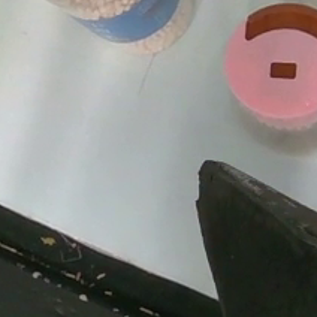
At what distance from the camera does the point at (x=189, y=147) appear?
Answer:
It's 38.3 cm away.
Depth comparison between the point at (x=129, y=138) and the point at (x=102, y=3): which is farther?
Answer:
My answer is the point at (x=129, y=138).
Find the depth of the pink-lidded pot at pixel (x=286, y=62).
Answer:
26.8 cm from the camera.
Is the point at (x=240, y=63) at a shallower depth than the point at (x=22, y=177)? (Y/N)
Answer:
Y
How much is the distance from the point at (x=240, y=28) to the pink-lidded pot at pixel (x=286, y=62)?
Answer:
Estimated: 2.3 cm.
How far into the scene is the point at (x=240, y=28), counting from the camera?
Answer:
The point at (x=240, y=28) sits about 27.3 cm away.
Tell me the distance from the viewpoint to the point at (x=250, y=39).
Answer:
Roughly 27.1 cm from the viewpoint.
